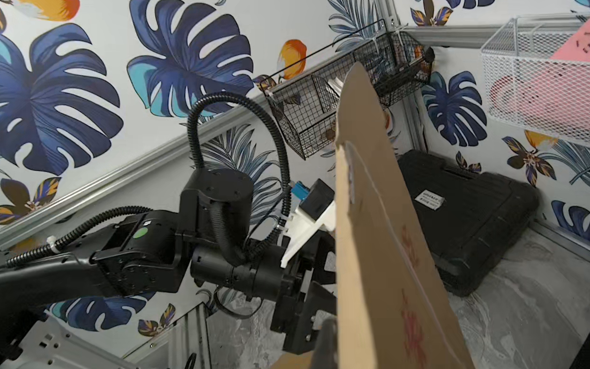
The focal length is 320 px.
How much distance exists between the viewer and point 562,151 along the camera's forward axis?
529 mm

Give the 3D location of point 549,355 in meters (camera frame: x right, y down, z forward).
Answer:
(0.399, 0.250, 0.465)

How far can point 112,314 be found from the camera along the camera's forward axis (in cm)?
83.5

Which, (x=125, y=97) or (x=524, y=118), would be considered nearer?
(x=524, y=118)

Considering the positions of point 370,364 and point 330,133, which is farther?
point 330,133

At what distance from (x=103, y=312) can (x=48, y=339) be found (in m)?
0.37

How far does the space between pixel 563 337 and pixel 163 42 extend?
2.824 ft

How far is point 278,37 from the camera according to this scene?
715 millimetres

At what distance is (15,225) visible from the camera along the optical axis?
67.0 centimetres

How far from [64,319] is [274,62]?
27.30 inches

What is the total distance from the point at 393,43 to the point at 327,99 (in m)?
0.23

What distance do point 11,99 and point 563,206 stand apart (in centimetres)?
105.2

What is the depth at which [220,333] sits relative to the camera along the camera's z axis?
31.94 inches

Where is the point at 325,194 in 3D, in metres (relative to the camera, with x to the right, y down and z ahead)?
(0.036, 0.009, 0.356)

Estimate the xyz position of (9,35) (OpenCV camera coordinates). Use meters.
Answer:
(-0.464, -0.233, 0.587)

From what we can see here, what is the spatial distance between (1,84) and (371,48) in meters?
0.72

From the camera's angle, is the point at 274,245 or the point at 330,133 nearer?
the point at 274,245

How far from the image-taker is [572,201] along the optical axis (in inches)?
22.17

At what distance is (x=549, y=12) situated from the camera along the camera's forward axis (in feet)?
1.36

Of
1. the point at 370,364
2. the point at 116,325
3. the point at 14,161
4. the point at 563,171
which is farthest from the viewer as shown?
the point at 116,325

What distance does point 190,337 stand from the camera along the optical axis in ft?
2.75

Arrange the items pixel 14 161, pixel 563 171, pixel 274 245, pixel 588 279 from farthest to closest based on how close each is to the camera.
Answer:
pixel 14 161, pixel 563 171, pixel 588 279, pixel 274 245

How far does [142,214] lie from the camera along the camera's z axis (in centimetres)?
41.7
